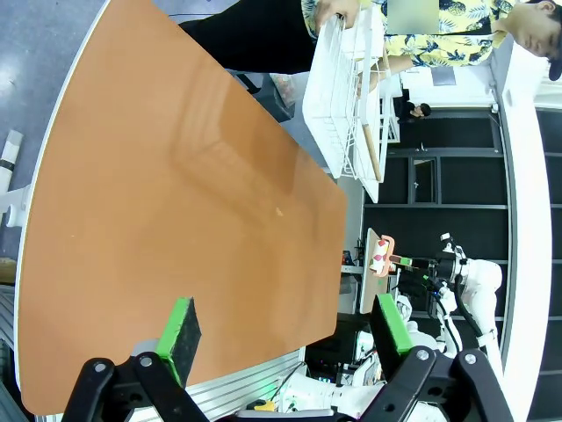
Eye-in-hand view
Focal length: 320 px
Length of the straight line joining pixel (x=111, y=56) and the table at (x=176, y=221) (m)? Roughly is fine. I'd say 0.27 metres.
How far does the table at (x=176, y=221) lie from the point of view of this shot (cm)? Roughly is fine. That's 48 centimetres.
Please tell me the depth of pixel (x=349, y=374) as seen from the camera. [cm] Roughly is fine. Approximately 185 centimetres.
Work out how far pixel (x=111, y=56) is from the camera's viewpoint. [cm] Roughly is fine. The depth is 35 centimetres.
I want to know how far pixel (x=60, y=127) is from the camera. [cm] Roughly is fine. Approximately 30 centimetres.
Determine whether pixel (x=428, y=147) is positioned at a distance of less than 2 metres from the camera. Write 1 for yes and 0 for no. 0
